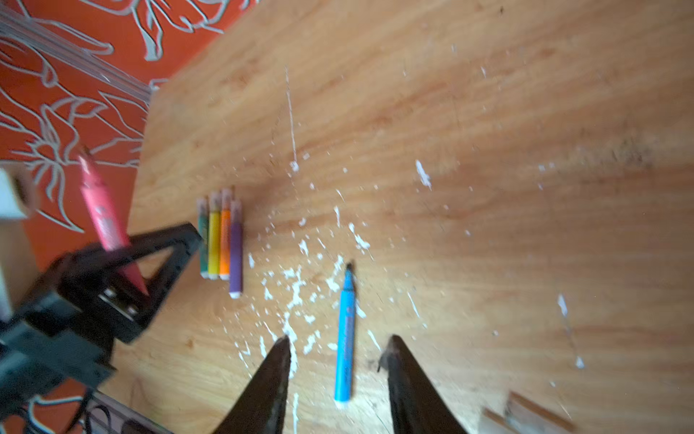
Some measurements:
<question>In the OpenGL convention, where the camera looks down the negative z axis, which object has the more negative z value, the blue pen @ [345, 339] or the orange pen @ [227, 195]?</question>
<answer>The orange pen</answer>
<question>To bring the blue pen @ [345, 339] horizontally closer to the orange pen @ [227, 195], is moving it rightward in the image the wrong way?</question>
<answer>Yes</answer>
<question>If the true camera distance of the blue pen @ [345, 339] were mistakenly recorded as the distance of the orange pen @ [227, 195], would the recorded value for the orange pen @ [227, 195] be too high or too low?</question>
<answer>Too low</answer>
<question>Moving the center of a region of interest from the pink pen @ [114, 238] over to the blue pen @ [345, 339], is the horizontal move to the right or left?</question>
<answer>Right</answer>
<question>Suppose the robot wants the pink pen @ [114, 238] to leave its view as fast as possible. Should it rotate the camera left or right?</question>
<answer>Right</answer>
